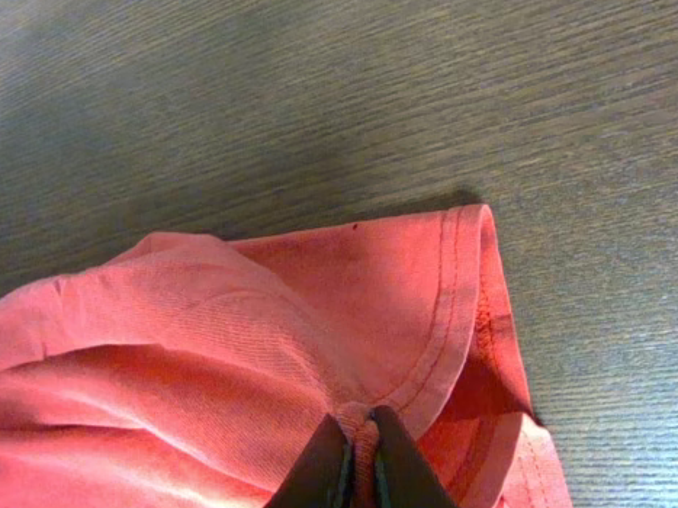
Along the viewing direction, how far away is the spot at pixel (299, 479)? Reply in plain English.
The camera sees the spot at pixel (299, 479) at a depth of 2.5 inches.
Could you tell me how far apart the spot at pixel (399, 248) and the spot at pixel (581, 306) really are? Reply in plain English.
The segment joining the spot at pixel (399, 248) and the spot at pixel (581, 306) has a length of 2.8 inches.
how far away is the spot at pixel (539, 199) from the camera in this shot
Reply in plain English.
Seen from the camera, the spot at pixel (539, 199) lies at a depth of 6.9 inches.
